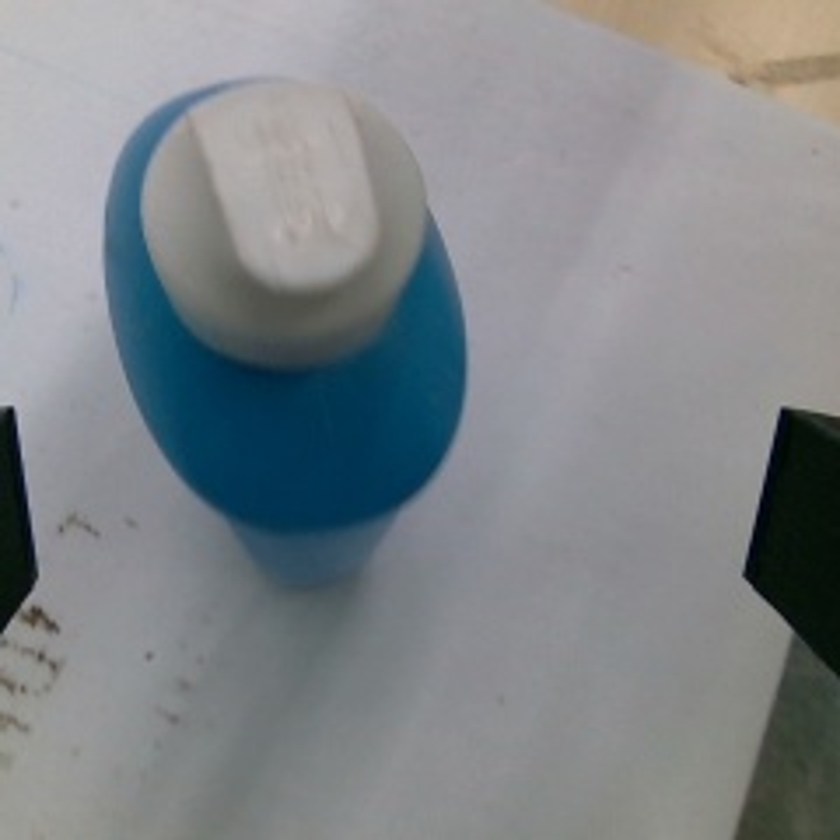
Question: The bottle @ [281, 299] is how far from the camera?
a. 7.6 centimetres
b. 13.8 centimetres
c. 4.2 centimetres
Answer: a

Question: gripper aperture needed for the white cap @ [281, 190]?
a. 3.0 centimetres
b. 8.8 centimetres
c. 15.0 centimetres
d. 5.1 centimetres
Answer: a

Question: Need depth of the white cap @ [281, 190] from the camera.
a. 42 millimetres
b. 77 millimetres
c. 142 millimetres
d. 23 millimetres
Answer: b

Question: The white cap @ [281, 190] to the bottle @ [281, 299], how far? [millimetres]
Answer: 11 millimetres

